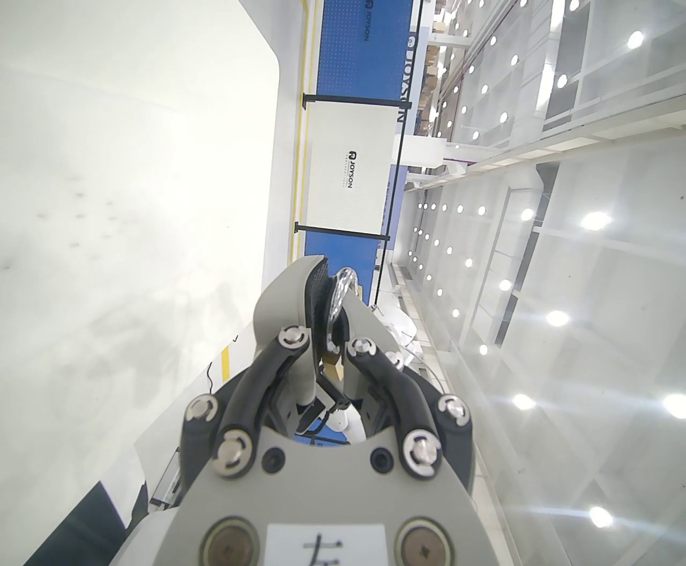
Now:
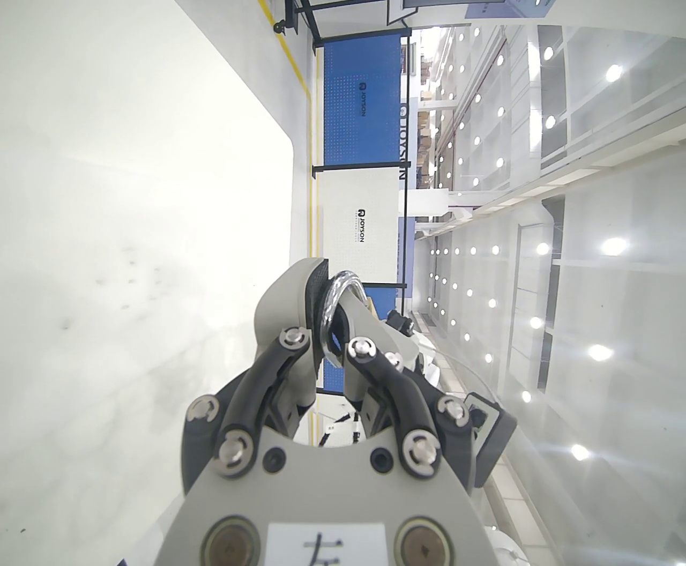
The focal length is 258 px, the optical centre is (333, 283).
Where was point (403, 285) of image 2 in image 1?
[386, 237]
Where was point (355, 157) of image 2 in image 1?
[352, 89]
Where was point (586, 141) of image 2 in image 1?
[593, 108]
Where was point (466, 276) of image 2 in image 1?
[449, 233]
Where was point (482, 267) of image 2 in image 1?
[466, 226]
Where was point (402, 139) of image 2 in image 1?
[406, 75]
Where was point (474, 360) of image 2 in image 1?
[442, 314]
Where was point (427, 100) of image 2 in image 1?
[439, 33]
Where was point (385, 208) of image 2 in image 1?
[378, 153]
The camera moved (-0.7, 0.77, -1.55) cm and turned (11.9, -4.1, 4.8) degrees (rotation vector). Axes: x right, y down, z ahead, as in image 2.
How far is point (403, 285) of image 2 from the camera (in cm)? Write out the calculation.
Match in image 1: (386, 237)
Lens distortion: small
With the camera's turn undone = (386, 237) rotated by (-11.9, 4.1, -4.8) degrees = (403, 286)
Shift in y = 286 - 285 = 1 px, too small to triangulate
Depth by eye ≈ 303.3 cm
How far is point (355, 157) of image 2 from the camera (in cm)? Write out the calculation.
Match in image 1: (352, 89)
Lens distortion: small
With the camera's turn undone = (352, 89) rotated by (-11.9, 4.1, -4.8) degrees = (355, 160)
Shift in y = 160 - 157 = 3 px, too small to triangulate
Depth by eye ≈ 287.1 cm
